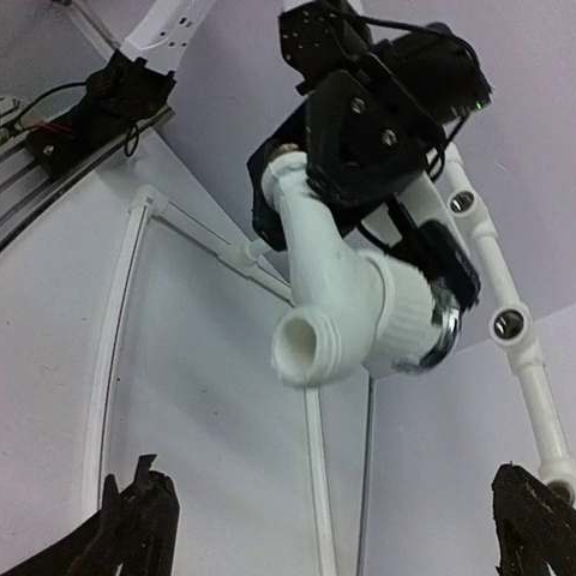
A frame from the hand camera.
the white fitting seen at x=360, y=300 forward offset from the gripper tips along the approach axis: 5.1 cm
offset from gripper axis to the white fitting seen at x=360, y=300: right by 0.7 cm and up by 2.8 cm
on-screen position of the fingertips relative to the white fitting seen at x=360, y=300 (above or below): below
